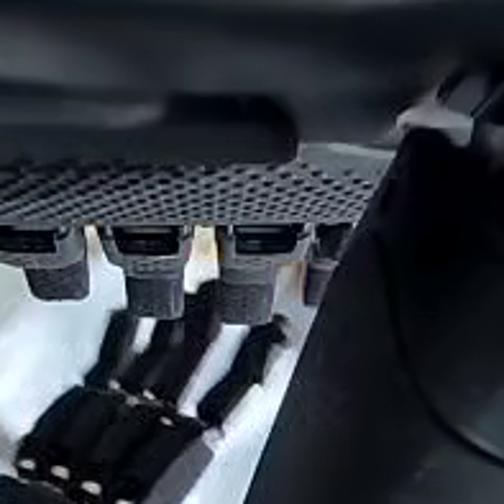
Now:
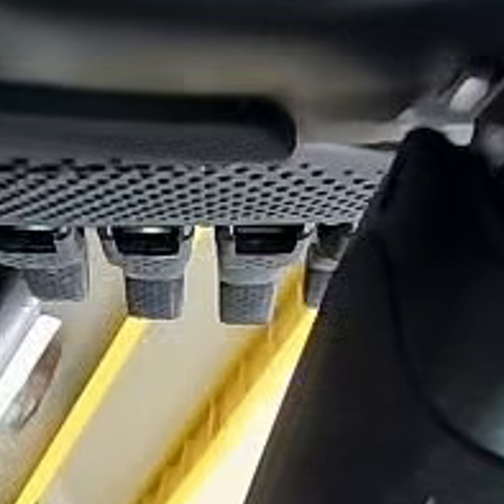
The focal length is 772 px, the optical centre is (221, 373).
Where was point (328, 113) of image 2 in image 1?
on the gripper
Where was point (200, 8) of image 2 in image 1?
on the gripper
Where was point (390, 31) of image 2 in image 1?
on the gripper
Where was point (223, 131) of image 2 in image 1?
on the gripper
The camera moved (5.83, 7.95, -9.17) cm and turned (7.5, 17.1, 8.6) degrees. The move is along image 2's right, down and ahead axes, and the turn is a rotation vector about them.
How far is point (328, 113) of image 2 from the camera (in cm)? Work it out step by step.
Match in image 1: it moves with the camera, so can't triangulate
Depth ~ 6.7 cm
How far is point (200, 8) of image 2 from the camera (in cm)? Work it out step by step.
Match in image 1: it moves with the camera, so can't triangulate
Depth ~ 5.7 cm
